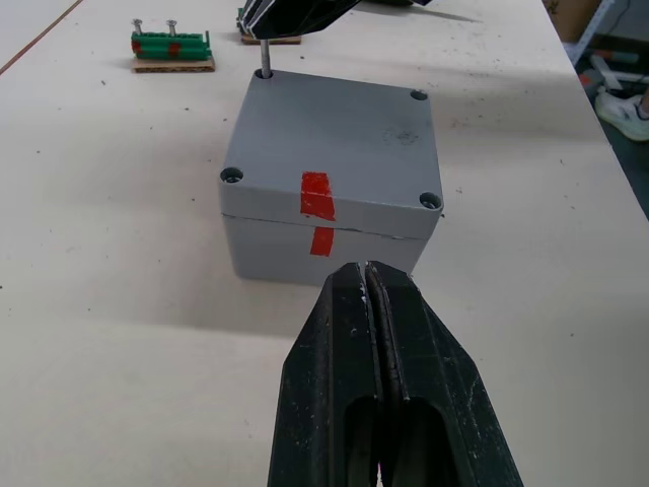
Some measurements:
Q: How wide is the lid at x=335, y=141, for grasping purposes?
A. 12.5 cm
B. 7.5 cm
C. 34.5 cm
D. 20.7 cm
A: B.
